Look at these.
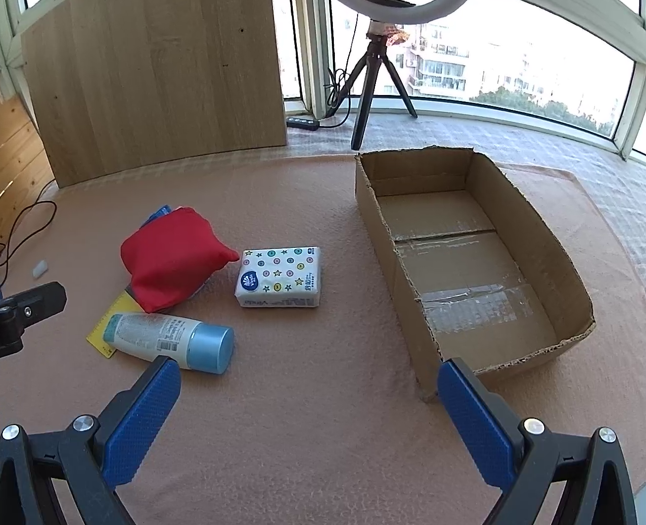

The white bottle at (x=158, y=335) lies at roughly 9 inches from the camera.
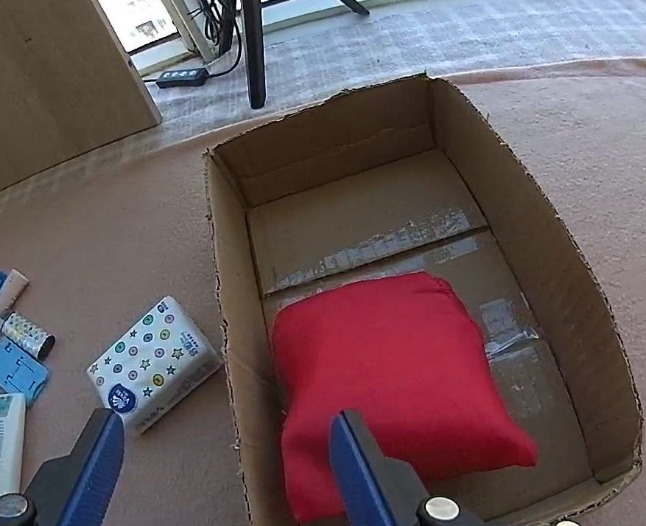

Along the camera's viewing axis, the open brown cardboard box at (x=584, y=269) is 7 inches out.
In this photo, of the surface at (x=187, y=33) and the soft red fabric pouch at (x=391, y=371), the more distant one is the surface at (x=187, y=33).
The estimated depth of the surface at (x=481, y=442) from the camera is 7 inches.
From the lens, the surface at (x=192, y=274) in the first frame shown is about 10 inches away.
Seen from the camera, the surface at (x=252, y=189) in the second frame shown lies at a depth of 13 inches.
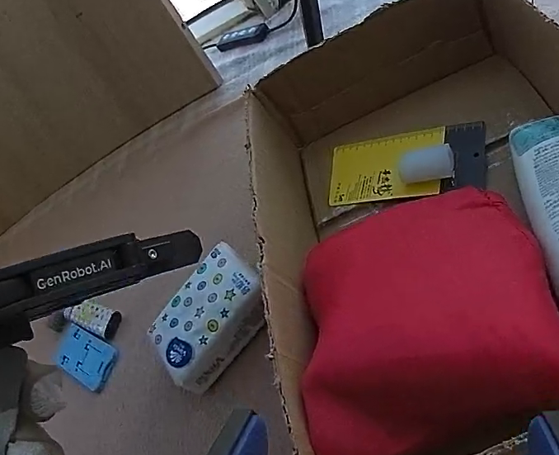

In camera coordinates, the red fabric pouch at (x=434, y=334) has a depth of 6 inches.
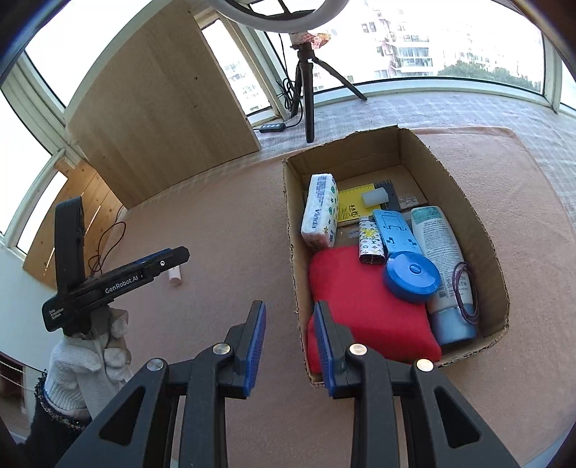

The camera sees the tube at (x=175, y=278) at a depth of 13 inches.
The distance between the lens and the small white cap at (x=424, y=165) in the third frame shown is 11 inches.
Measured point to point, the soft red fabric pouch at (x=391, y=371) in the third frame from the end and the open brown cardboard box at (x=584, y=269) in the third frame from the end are 4 inches apart.
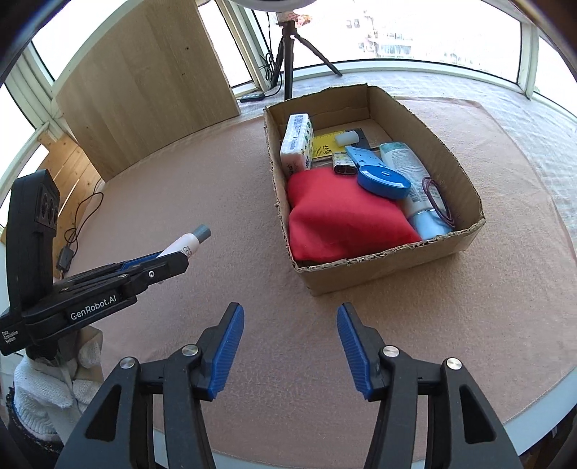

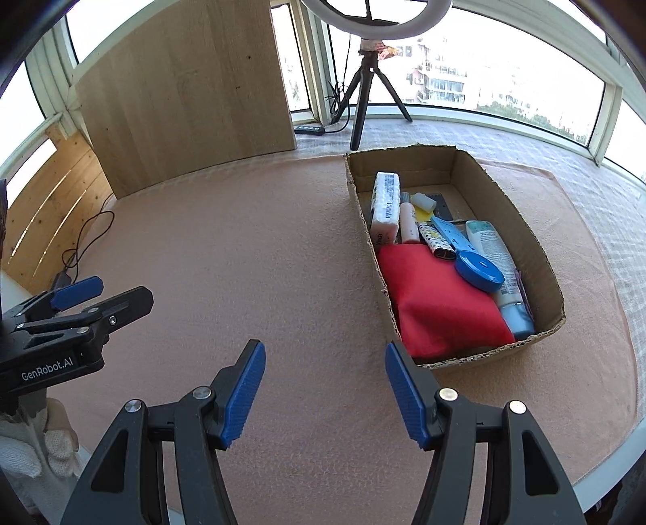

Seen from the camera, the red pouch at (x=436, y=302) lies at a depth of 7 inches.
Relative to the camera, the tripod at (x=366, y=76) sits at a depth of 13 inches.
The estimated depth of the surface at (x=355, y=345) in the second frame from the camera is 8 inches.
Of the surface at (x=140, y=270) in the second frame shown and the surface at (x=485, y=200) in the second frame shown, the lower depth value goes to the surface at (x=485, y=200) in the second frame shown.
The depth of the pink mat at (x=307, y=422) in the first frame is 8 inches.
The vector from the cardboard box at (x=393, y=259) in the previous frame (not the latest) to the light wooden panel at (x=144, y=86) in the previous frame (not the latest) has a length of 24 inches.
